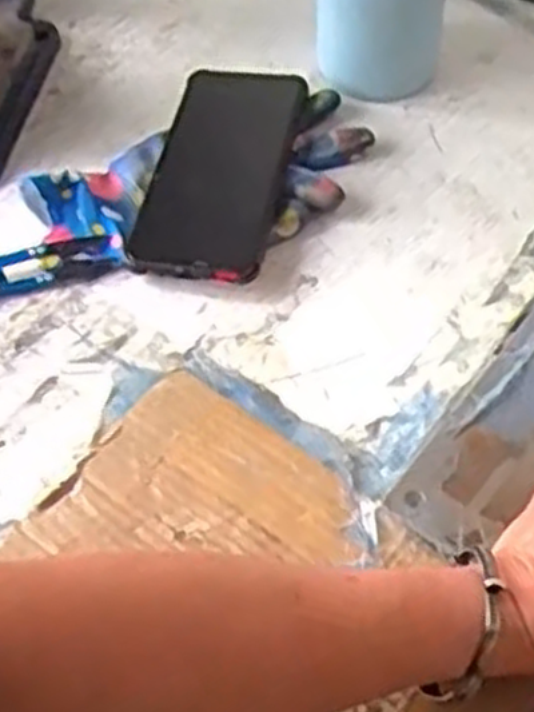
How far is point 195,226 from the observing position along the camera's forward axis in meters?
0.568

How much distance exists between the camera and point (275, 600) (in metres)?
0.330

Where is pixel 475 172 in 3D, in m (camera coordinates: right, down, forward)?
(0.124, -0.108, 0.601)

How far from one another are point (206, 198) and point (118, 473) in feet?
0.577

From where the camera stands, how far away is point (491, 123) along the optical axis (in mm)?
624

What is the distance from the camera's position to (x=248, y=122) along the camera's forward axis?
61.4 centimetres

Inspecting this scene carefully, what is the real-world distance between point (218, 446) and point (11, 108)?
26.1cm

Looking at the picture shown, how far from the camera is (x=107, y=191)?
1.963 feet

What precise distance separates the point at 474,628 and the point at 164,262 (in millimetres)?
274

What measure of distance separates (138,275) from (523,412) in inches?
8.69

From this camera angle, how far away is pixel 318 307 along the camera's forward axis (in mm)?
554

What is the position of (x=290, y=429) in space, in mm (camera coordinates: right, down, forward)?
(12, 37, 507)

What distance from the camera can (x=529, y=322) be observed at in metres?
0.529

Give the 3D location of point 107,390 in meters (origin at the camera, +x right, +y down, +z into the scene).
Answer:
(-0.081, 0.018, 0.526)

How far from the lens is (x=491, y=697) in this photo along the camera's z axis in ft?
1.383

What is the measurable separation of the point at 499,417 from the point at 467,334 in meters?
0.061

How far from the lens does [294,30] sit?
2.252 ft
